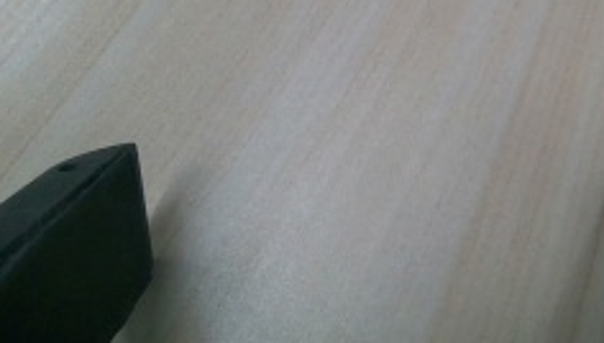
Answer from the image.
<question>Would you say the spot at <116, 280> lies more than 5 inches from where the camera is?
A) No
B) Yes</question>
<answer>A</answer>
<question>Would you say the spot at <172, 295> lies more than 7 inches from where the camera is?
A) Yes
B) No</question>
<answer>B</answer>
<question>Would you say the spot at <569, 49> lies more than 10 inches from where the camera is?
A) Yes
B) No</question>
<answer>B</answer>
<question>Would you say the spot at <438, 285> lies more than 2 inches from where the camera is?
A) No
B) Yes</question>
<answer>B</answer>
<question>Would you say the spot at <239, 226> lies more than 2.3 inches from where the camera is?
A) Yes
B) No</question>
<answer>A</answer>
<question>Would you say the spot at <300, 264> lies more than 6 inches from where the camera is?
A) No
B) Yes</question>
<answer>A</answer>
